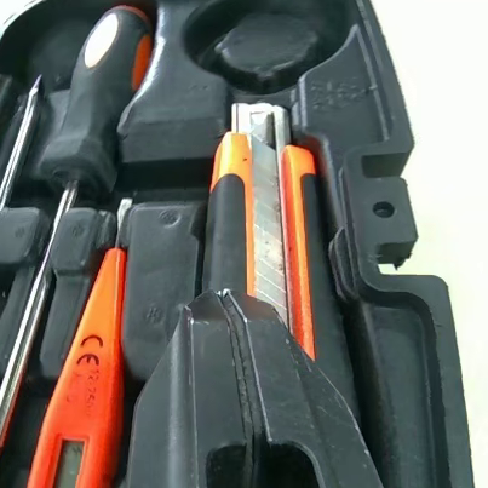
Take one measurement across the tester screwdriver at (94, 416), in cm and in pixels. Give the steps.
Real span ≈ 1.7 cm
Edge pixels: (49, 405), (122, 424)
Span in the image = √((122 − 49)² + (424 − 405)²) = 75 px
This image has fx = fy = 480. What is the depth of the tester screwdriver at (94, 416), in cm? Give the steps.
Depth = focal length × real span ÷ span in the image = 480 × 1.7 ÷ 75 = 10.9 cm
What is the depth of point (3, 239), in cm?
13.6
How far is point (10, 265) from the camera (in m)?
0.132
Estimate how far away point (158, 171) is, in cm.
15.0
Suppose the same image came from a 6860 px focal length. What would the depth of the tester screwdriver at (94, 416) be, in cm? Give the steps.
Depth = focal length × real span ÷ span in the image = 6860 × 1.7 ÷ 75 = 155.5 cm
